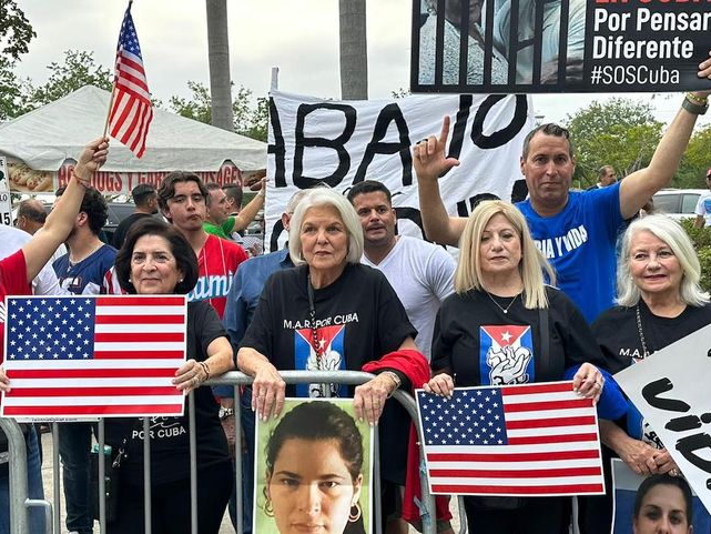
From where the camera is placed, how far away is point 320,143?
5.76 meters

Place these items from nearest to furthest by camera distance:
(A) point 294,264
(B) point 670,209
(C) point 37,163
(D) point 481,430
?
(D) point 481,430, (A) point 294,264, (C) point 37,163, (B) point 670,209

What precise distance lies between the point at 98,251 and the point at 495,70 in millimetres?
2698

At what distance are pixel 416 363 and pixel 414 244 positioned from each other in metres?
1.04

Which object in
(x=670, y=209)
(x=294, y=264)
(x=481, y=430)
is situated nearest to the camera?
(x=481, y=430)

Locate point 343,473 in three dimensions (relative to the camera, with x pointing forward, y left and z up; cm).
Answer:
(326, 5, -78)

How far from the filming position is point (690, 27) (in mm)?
4255

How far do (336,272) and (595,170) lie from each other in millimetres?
54860

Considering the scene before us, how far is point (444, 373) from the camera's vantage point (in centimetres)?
331

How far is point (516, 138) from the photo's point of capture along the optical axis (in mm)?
5570

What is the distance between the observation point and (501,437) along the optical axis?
10.7 ft

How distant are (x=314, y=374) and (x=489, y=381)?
2.19 ft

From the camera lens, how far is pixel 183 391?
10.8 ft

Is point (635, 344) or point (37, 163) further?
point (37, 163)

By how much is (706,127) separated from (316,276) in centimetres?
6239

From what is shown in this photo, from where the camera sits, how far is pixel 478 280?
3.43 metres

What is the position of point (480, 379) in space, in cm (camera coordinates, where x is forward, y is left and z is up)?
(330, -48, -43)

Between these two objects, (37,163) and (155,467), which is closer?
(155,467)

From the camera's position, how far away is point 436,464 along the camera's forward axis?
10.8 ft

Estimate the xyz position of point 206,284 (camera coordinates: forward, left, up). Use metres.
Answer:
(4.92, 0.85, -0.10)

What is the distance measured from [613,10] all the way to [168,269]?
2.58 m

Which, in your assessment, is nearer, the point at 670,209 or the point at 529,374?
the point at 529,374

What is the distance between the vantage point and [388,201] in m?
4.31
